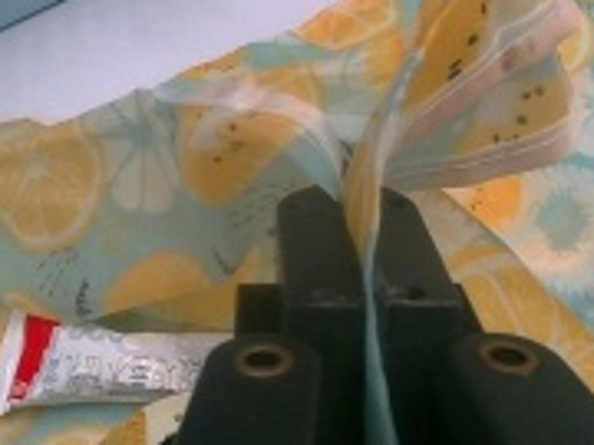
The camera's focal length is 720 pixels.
Say the depth of point <364, 370>. Use a full sentence.
Answer: The picture puts point <364, 370> at a depth of 8.0 cm.
Could you work out the distance between point <183, 255> and point <117, 143>? Use a full sentence.
Answer: Taking depth into account, point <183, 255> and point <117, 143> are 3.7 cm apart.
From this vantage point, how far off is point <117, 143>? Use a full sentence.
Answer: The distance from the camera to point <117, 143> comes out to 20.4 cm.
Depth of point <216, 4> from the viewer? Use a full sentence.
Answer: The camera is separated from point <216, 4> by 30.7 cm.
What is the depth value of point <183, 255>? Use a full sentence.
Answer: The picture puts point <183, 255> at a depth of 20.4 cm.
Any idea how far point <216, 4> is from point <592, 281>? Use a full sentence.
Answer: The Euclidean distance from point <216, 4> to point <592, 281> measures 18.9 cm.
